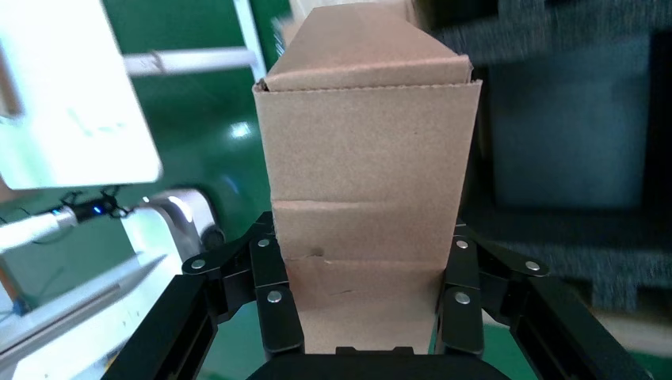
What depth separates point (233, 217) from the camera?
1.628m

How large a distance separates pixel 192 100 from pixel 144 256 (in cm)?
76.4

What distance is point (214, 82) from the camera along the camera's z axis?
4.299ft

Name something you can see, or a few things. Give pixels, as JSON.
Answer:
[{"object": "box", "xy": [366, 158]}]

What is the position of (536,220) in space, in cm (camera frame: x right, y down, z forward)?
(26.2, 3.5, 45.0)

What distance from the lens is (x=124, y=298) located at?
4.476 ft

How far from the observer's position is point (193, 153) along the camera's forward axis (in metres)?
1.553

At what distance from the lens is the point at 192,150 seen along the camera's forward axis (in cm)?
154.9

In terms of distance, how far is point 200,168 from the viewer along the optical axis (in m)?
1.579

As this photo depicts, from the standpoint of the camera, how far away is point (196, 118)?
4.747 ft

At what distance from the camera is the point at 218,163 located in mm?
1511

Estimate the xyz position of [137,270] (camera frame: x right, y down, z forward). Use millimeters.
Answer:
(-853, 326, 1464)
